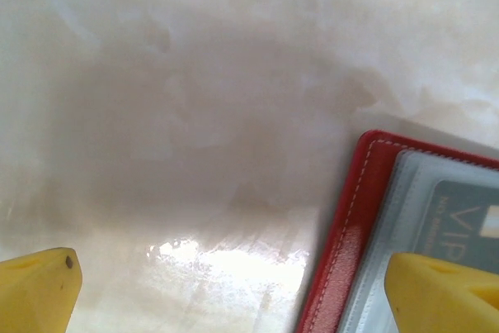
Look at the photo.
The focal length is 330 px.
how far left or right do the fingers have to go to be in line with the red card holder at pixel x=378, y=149
0.048 m to the right

What's the fingertip-to-target distance if the target is the dark VIP credit card?
about 0.078 m

what depth is the red card holder at
about 0.107 m

